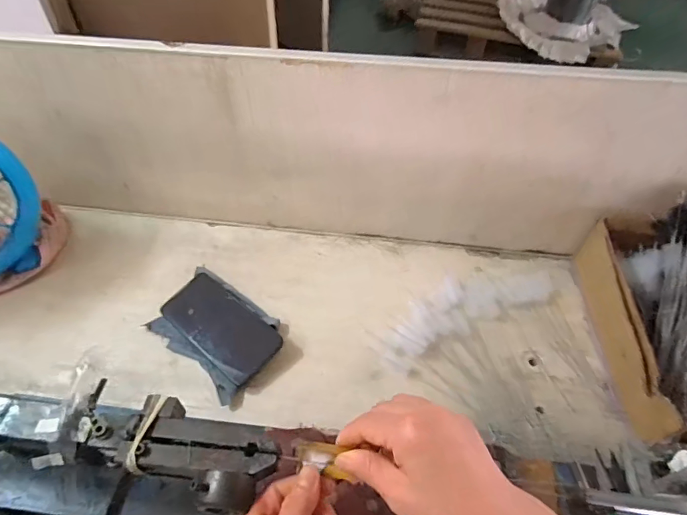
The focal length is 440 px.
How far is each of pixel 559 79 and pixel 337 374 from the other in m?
0.421

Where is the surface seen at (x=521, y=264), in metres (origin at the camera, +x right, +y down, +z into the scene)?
(0.263, 0.010, 0.648)

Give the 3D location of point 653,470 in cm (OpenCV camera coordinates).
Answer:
(26.9, 18.5, 38.2)

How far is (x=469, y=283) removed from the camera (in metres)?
0.614

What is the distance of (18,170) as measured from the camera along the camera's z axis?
0.553 m

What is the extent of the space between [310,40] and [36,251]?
80.97 inches

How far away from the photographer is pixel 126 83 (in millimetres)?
545

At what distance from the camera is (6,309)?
58.0 centimetres

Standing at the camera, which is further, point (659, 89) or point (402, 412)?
point (659, 89)

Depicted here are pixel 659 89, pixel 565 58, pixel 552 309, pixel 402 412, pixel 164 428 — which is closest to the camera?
pixel 402 412

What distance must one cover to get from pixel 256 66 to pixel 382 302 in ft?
1.074

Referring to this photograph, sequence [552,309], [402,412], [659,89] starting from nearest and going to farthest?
[402,412] → [659,89] → [552,309]

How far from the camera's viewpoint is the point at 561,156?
0.563 metres

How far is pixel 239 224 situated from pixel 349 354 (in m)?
0.285

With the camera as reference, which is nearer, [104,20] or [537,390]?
[537,390]

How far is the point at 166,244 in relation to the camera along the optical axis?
0.662m

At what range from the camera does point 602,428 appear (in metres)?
0.493

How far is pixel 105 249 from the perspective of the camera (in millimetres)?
648

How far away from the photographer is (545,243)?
66.9 centimetres

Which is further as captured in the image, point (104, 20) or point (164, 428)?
point (104, 20)

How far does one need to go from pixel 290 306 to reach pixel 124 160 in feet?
1.061

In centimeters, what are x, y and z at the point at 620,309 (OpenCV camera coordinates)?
(32.2, 6.1, 51.1)

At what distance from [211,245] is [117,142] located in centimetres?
19.2
